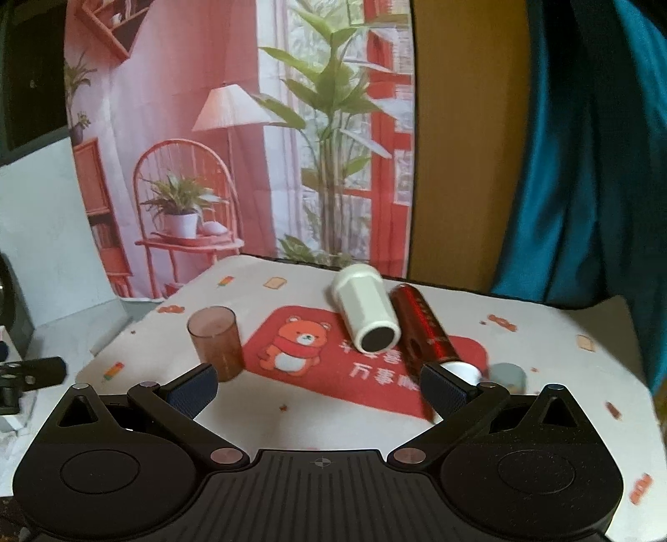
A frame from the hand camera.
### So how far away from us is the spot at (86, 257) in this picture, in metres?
Roughly 1.303m from the viewpoint.

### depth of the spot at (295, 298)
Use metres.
0.602m or so.

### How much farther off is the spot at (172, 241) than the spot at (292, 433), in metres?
0.620m, approximately.

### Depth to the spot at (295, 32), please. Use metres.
Looks like 0.562m.

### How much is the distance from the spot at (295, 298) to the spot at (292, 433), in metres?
I get 0.298m.

